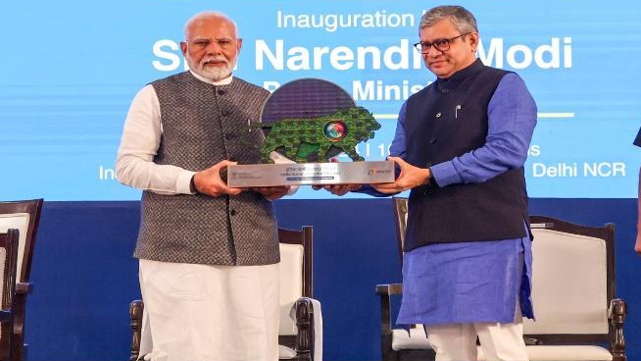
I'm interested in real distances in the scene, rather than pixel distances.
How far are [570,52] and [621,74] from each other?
8.5 inches

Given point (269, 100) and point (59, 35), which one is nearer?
point (269, 100)

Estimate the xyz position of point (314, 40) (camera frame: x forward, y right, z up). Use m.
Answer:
(4.98, -0.02, 0.54)

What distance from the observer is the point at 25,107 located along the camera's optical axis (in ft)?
16.7

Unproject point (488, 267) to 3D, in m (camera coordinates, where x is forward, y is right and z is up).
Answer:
(3.22, 0.42, -0.21)

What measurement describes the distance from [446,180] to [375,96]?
5.94 feet

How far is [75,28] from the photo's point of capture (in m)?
5.10

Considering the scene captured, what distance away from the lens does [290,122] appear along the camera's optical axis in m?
3.12

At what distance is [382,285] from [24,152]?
5.56 ft

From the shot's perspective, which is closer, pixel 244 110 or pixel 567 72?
pixel 244 110

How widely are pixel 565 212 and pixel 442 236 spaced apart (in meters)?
1.91

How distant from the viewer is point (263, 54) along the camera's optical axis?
4988mm

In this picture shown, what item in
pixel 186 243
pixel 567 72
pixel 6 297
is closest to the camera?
pixel 186 243

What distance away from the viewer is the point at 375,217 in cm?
522

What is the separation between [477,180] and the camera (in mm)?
3180

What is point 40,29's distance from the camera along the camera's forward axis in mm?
5106

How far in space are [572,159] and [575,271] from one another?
75 cm

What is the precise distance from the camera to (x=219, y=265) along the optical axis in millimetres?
3184

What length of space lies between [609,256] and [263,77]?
1.50m

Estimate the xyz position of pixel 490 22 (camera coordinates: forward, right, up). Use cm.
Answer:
(500, 66, 61)

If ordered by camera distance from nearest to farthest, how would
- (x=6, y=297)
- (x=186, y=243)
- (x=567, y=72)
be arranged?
(x=186, y=243), (x=6, y=297), (x=567, y=72)

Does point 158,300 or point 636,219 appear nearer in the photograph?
point 158,300

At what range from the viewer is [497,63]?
495 centimetres
